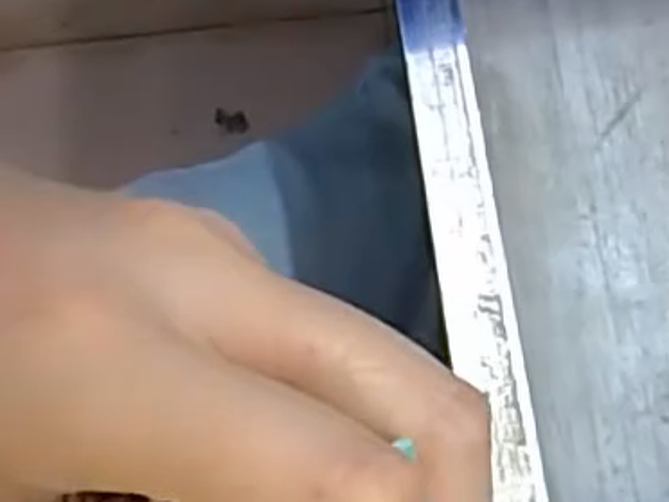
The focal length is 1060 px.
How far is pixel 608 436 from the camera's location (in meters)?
0.287

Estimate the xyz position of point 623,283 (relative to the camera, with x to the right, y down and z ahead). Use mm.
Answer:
(83, 9, 300)

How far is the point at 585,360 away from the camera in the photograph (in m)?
0.294

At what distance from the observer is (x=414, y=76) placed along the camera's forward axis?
1.068 ft

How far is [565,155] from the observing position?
0.314 metres

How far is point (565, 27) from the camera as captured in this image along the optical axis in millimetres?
329

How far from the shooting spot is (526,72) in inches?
12.78

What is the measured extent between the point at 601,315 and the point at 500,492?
0.185 feet

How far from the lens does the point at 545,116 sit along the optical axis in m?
0.319

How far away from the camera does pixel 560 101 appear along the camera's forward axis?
0.319 meters

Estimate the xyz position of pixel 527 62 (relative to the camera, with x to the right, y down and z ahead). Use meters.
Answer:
(0.061, -0.059, 0.326)

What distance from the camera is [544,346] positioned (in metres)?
0.296

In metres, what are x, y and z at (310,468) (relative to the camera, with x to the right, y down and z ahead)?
(-0.002, 0.023, 0.120)
